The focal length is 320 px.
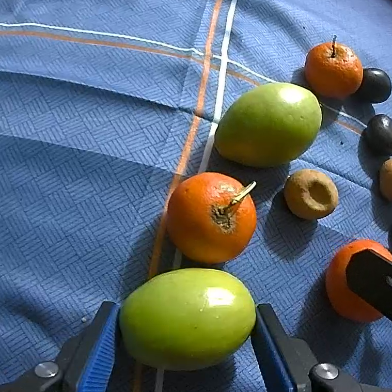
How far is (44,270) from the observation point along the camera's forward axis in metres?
0.125

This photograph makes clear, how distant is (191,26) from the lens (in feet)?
0.590

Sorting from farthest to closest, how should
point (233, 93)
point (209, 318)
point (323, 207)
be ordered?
point (233, 93), point (323, 207), point (209, 318)

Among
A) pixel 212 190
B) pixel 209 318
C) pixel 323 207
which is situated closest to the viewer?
pixel 209 318

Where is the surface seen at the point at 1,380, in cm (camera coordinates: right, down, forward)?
(-8.8, 8.1, 10.5)

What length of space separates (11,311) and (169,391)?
0.080 meters

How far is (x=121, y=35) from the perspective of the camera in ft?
0.544

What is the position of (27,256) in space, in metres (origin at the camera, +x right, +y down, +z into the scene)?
(-0.075, 0.025, 0.125)

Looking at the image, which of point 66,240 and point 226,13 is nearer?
point 66,240

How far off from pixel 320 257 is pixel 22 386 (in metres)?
0.144

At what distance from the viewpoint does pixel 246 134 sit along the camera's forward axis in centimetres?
13.6

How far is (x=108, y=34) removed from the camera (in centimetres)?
16.5

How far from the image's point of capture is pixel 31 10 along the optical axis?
0.162 meters

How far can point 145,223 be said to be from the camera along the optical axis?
14.0cm

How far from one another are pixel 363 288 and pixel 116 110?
0.465 ft

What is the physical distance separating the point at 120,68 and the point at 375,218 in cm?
16.9

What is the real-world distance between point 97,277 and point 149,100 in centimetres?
9.0

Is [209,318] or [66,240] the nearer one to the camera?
[209,318]

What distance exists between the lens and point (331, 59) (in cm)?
16.3

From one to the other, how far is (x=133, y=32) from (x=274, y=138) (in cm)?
10.7

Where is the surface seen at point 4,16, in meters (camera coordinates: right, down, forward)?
(-0.123, -0.123, 0.157)

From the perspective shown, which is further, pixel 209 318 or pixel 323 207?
pixel 323 207

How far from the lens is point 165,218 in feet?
0.468
